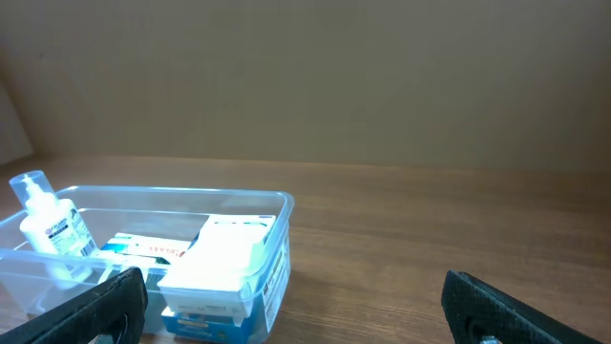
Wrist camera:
How far apart are the jaw tips and the container seen at column 166, row 213 in cm? Digits only.
35.1
how far sideways is the small white bottle seen at column 53, row 228 from the tool tip
[cm]
left 27.4
Give the along-axis distance from the fingertip plane to the small white bottle seen at column 53, row 228. [cm] Digits only.
20.6
